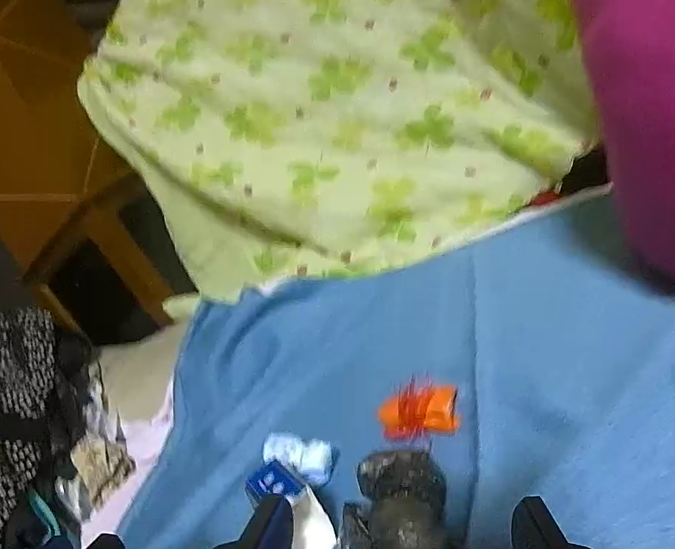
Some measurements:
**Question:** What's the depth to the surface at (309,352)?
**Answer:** 609 mm.

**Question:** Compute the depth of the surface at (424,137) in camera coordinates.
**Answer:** 816 mm.

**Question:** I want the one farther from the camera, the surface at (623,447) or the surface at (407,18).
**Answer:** The surface at (407,18).

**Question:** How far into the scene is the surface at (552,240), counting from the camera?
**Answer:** 534 mm.

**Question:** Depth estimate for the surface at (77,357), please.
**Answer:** 926 mm.

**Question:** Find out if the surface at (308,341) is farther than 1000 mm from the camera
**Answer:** No.

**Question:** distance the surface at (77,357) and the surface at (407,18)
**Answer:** 1002 mm.

